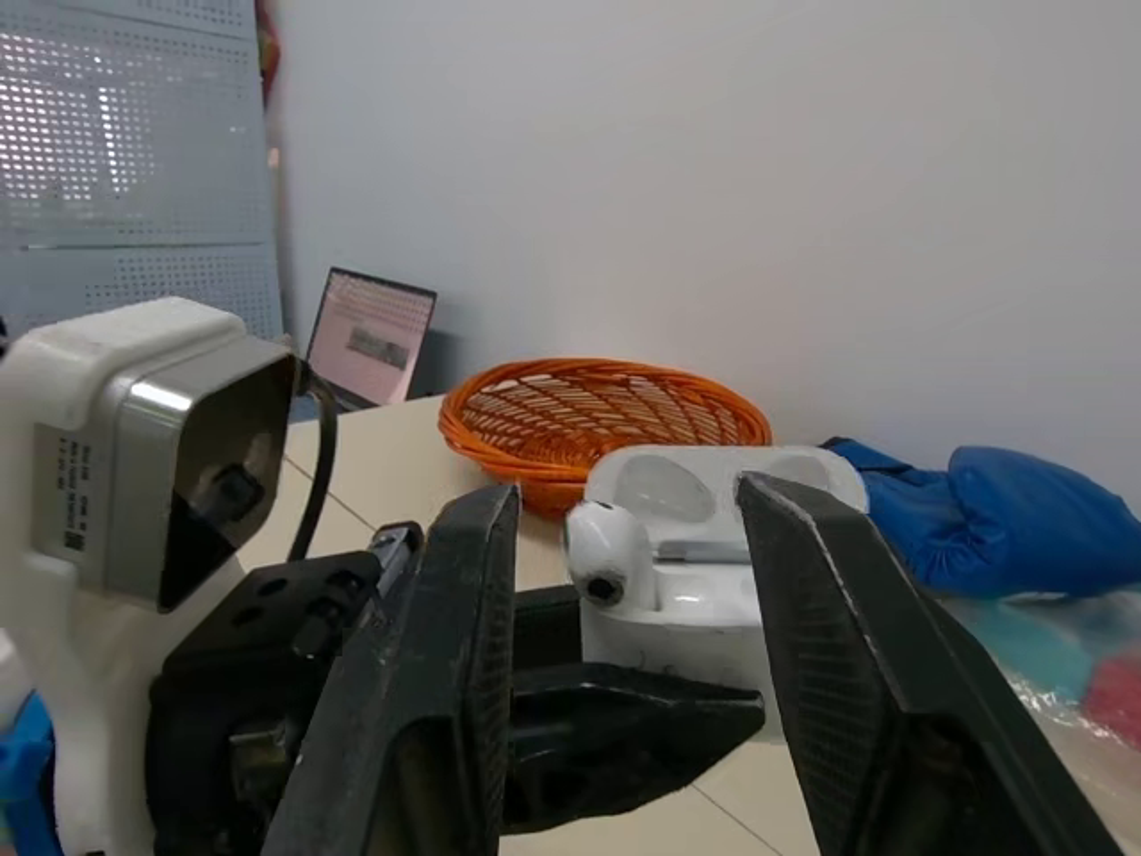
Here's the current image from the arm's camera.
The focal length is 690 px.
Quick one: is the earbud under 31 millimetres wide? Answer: Yes
